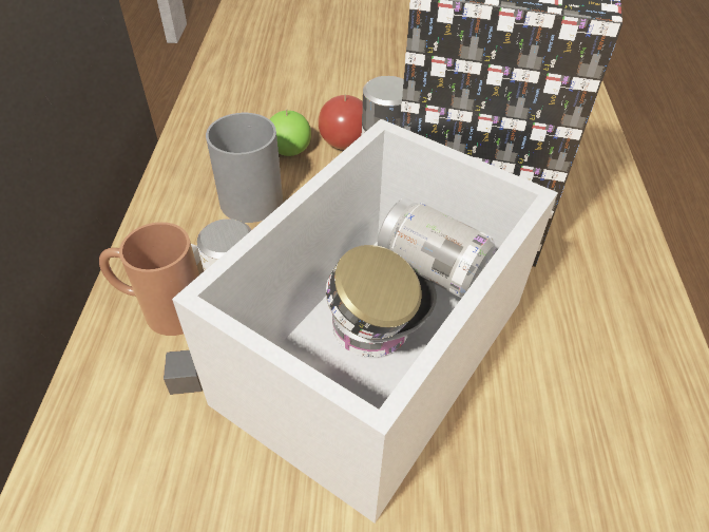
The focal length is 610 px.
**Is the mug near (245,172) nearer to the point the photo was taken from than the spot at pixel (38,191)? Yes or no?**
yes

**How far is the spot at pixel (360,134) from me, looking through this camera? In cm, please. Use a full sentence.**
From the viewpoint of this photo, the spot at pixel (360,134) is 84.3 cm away.

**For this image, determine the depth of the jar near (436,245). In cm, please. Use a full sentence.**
Seen from the camera, the jar near (436,245) lies at a depth of 57.8 cm.

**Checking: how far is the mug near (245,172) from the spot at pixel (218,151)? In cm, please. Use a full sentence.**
The mug near (245,172) and the spot at pixel (218,151) are 3.9 cm apart.

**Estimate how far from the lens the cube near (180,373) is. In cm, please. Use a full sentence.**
Measured from the camera, the cube near (180,373) is 59.4 cm away.

